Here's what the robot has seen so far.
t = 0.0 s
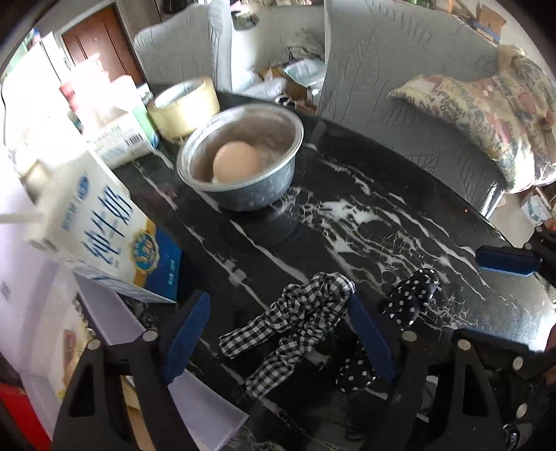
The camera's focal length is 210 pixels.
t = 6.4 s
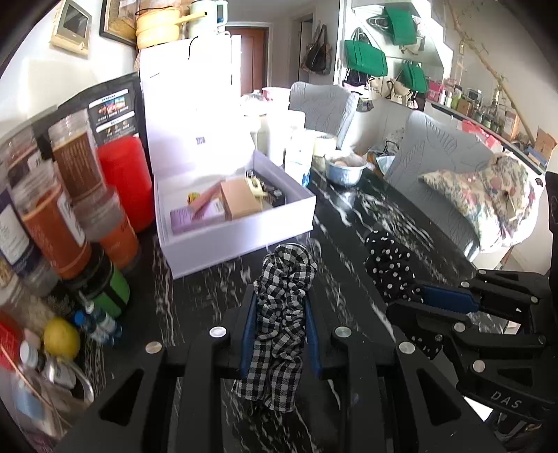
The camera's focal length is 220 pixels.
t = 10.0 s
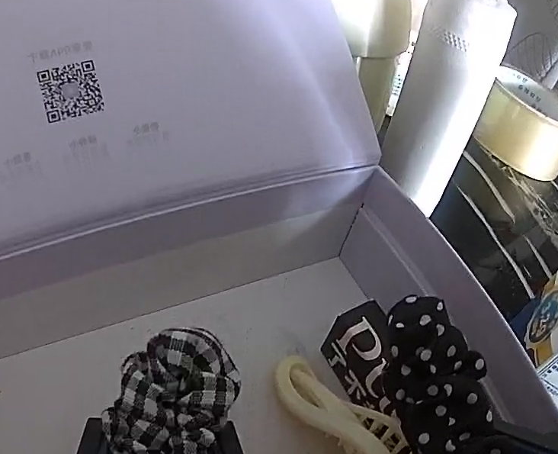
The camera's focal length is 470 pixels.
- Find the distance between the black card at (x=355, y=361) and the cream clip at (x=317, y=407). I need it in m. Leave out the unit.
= 0.022
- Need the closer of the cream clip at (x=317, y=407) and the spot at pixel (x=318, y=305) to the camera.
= cream clip at (x=317, y=407)
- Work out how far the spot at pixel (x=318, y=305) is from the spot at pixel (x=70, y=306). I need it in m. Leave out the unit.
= 0.103
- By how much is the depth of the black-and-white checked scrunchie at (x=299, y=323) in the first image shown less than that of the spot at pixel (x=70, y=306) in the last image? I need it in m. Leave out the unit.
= 0.033
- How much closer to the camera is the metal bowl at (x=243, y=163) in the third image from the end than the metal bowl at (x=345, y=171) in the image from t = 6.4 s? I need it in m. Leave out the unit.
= 0.244
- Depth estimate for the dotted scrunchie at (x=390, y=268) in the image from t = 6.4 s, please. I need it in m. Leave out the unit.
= 0.121
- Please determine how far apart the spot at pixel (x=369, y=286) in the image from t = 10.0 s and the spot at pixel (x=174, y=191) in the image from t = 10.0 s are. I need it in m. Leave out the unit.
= 0.100
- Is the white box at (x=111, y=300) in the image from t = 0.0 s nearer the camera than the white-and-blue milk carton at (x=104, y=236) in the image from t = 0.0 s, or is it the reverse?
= white-and-blue milk carton
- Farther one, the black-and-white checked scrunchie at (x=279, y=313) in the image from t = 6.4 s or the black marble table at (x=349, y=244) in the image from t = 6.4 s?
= black marble table
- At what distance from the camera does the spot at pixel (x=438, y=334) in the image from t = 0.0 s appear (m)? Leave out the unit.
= 0.117
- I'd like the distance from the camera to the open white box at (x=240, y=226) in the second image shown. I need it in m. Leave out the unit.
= 0.265
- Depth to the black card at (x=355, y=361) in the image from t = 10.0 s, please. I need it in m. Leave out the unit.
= 0.166
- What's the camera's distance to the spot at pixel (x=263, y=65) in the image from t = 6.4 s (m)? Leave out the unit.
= 2.931
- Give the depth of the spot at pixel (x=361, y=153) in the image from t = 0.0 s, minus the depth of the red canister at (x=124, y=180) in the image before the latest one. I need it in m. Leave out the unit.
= -0.048
